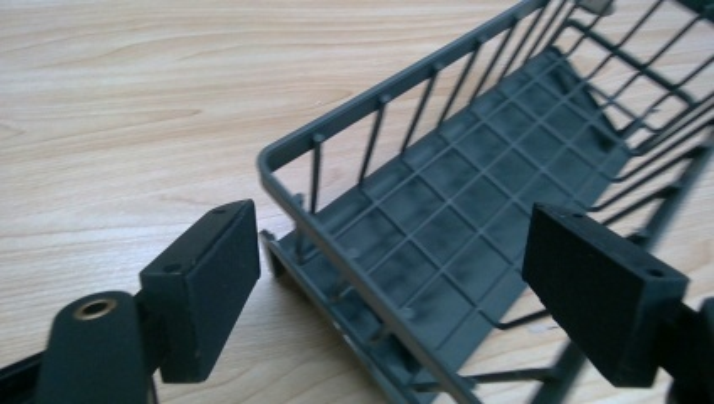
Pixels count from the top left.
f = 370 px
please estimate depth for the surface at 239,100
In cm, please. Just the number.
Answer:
23.7
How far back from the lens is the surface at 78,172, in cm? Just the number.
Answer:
19.7
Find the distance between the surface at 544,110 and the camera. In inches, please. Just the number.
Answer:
9.9
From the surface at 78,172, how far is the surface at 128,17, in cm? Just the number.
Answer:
12.9
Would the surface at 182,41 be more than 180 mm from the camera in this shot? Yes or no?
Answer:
yes
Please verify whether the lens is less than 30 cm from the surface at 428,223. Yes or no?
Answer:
yes
